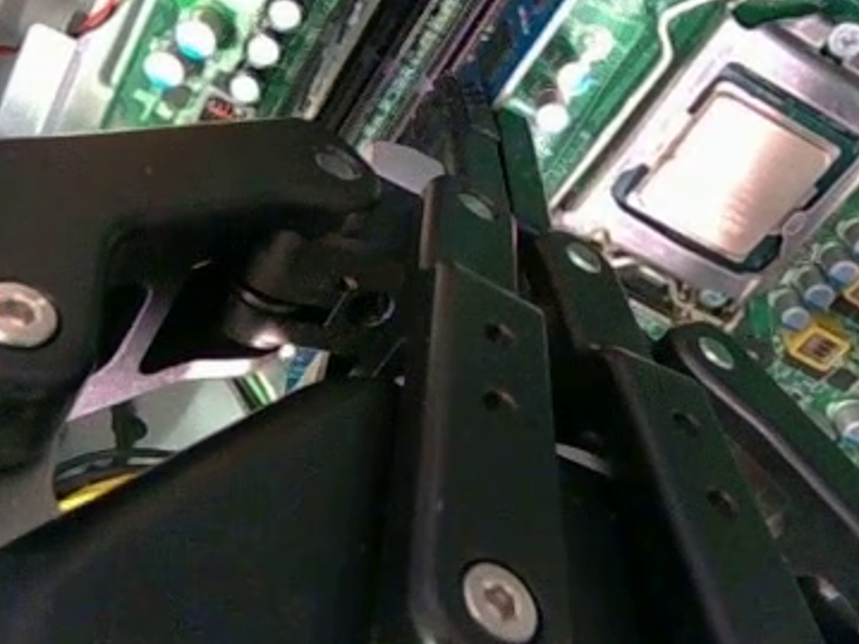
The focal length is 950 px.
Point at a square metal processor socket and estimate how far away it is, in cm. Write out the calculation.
Pixel: (742, 166)
Endpoints: (689, 238), (779, 111)
Apparent size = sqrt((779 - 689)**2 + (238 - 111)**2) = 156 px
Physical size ~ 3.2 cm
Depth = focal length * physical size / apparent size = 950 * 3.2 / 156 = 19.5 cm
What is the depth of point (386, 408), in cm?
8.9
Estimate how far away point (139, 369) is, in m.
0.111
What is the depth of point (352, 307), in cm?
11.8
